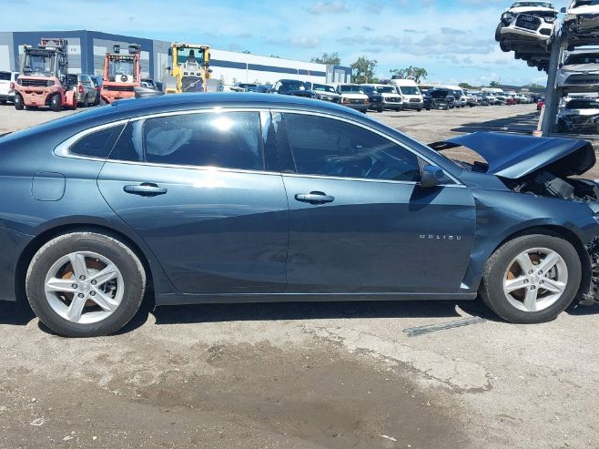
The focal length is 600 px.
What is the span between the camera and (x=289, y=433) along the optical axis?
10.1 ft

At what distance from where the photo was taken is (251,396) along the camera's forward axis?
3409 mm

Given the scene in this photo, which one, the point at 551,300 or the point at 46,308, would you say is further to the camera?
the point at 551,300

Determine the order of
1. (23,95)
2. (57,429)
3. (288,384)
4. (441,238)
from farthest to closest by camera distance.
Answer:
(23,95) > (441,238) > (288,384) > (57,429)

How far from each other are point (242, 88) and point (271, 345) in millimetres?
37448

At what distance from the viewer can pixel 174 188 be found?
154 inches

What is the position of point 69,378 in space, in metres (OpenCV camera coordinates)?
(-1.36, 0.91, 3.49)

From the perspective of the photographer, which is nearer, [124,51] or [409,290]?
[409,290]

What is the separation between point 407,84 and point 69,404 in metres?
46.8

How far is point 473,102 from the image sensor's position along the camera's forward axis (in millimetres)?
66623

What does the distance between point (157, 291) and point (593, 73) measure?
2387 centimetres

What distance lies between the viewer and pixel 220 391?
3444 mm

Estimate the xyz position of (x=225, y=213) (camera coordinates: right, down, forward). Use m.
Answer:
(-0.49, -0.07, 3.94)

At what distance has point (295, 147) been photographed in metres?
4.17

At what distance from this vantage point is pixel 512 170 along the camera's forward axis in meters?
4.60

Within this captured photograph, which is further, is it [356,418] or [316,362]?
[316,362]

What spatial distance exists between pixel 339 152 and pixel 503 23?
74.0ft

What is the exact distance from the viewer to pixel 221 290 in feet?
13.5

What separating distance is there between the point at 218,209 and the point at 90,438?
1.62m

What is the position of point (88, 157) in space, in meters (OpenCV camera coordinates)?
(-1.39, -0.45, 3.92)

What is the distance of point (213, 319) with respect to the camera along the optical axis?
443 cm

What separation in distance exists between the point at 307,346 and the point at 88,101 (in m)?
30.1

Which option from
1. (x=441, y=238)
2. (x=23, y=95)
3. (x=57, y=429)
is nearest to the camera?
(x=57, y=429)
